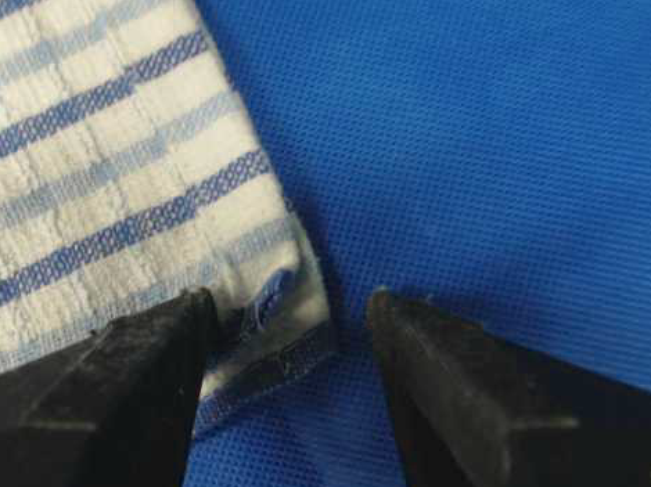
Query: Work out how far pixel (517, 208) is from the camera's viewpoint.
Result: 18.4 centimeters
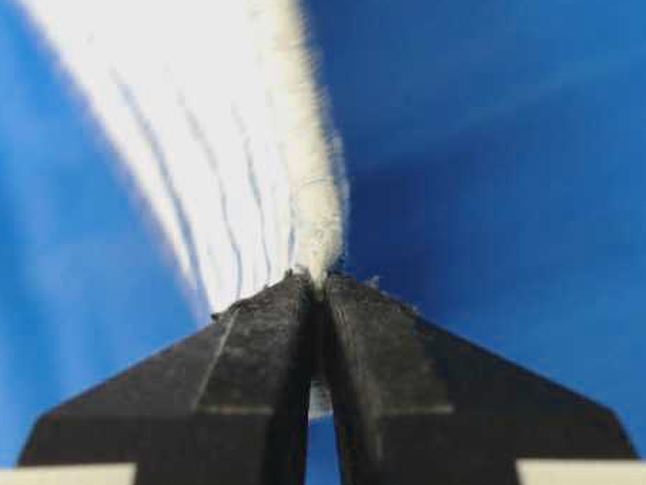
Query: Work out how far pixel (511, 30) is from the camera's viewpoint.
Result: 33.0 centimeters
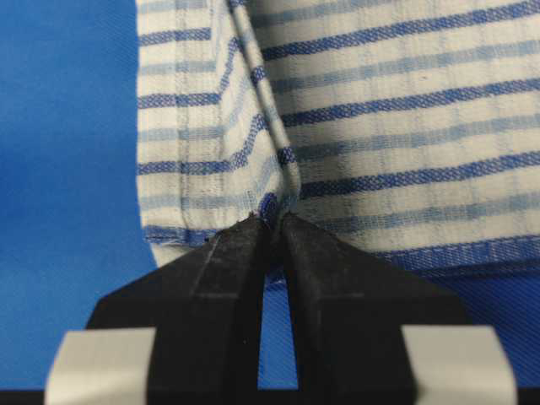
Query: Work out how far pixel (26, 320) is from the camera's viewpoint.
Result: 21.7 centimeters
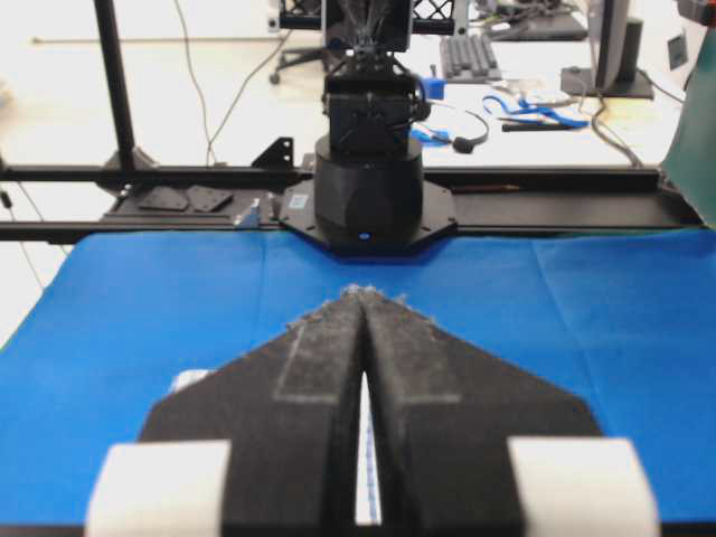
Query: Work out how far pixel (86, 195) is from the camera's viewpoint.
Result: 92.8 centimeters
